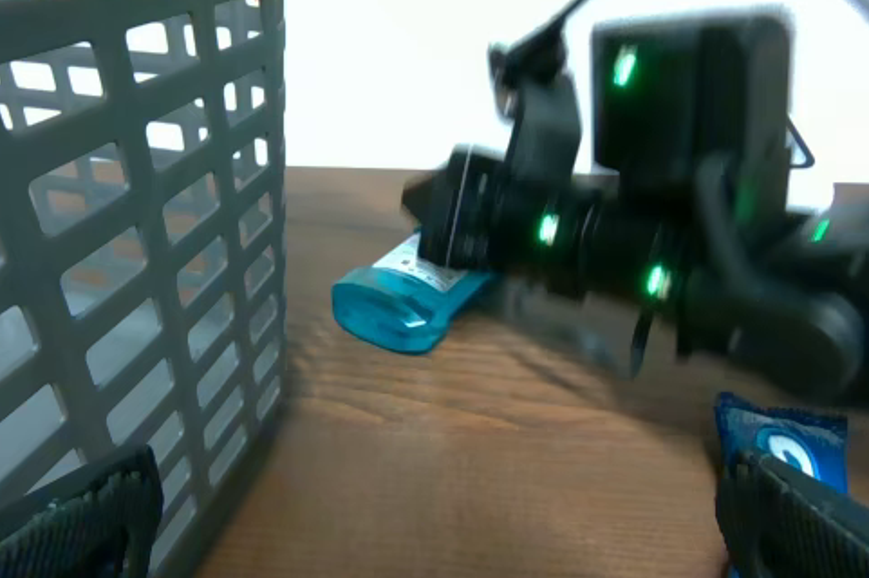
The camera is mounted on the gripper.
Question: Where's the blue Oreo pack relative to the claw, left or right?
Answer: right

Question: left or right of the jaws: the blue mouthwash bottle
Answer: left

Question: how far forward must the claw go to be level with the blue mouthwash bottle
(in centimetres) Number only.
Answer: 23.8

